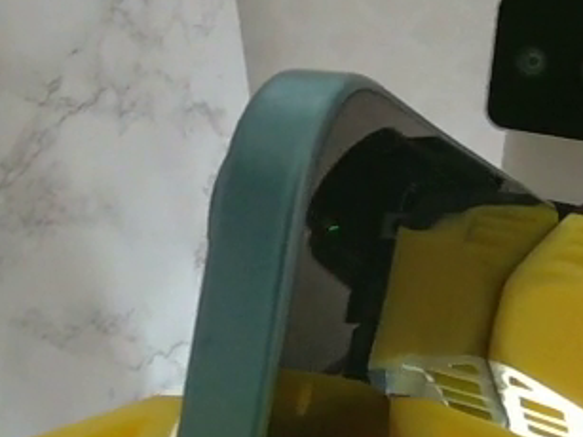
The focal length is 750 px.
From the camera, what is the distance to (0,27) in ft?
0.946

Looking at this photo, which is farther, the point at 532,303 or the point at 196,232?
the point at 196,232

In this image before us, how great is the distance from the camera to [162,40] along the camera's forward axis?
1.471 feet

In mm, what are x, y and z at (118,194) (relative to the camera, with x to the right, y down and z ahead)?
(-89, -12, 381)

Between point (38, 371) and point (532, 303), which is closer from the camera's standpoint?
point (532, 303)

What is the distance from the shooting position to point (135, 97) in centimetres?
40.7

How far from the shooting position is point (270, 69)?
2.162 ft

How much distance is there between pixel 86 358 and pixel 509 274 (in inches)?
9.17

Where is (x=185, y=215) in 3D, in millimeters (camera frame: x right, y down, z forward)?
(-67, -2, 469)

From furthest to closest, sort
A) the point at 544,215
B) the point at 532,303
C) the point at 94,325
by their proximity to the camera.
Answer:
the point at 94,325
the point at 544,215
the point at 532,303

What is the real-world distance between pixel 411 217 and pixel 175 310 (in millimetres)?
351

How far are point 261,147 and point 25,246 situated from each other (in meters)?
0.257

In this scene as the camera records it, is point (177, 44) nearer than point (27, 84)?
No

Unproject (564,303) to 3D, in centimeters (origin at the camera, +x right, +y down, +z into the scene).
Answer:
(5.3, 1.6, 14.4)

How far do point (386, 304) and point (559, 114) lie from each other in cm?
12.8

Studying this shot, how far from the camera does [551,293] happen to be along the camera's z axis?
0.144 m

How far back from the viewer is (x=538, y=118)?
218mm

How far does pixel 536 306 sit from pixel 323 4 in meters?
0.527

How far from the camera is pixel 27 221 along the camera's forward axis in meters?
0.299

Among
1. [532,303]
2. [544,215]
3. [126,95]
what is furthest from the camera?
[126,95]

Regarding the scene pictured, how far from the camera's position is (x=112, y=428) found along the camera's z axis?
0.081 m

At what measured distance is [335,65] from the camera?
2.122 feet

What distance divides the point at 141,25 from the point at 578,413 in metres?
0.340
